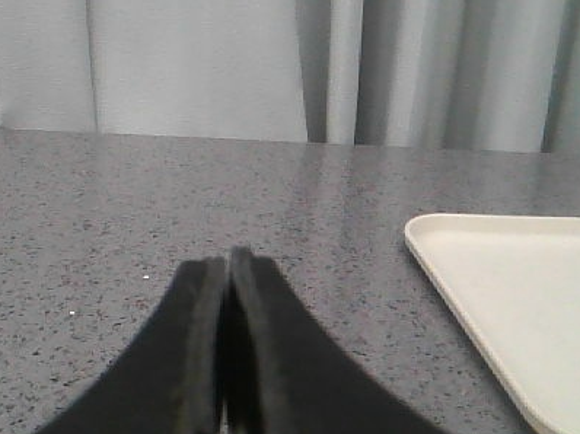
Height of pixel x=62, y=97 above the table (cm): 3.2
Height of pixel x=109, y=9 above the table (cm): 10.8
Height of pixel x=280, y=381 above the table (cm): 12.7
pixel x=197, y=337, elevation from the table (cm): 12.5
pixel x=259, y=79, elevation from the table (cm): 5.4
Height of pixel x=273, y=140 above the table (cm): 0.0
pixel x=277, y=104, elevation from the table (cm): 3.2
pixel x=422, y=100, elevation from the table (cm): 3.7
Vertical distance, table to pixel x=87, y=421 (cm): 12.7
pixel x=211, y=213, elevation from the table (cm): 0.0
